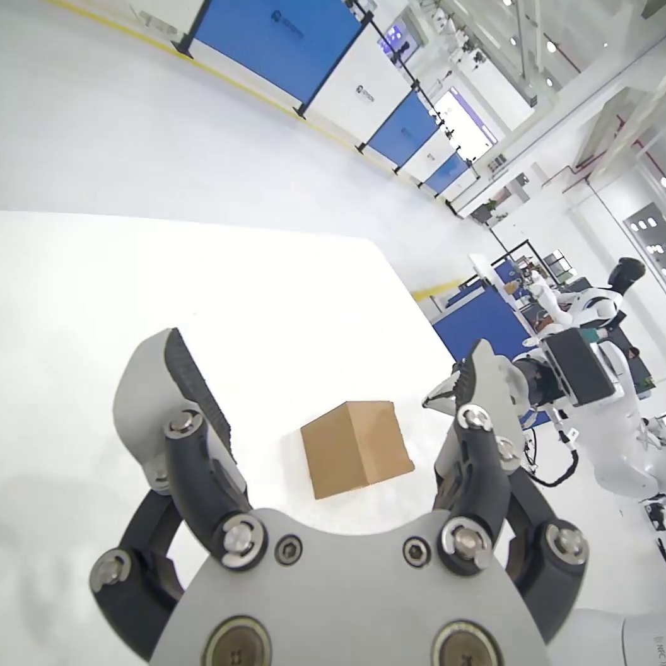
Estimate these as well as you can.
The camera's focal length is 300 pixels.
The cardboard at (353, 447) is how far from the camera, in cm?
Approximately 29.9 centimetres.
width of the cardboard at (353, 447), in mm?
My estimate is 108 millimetres.
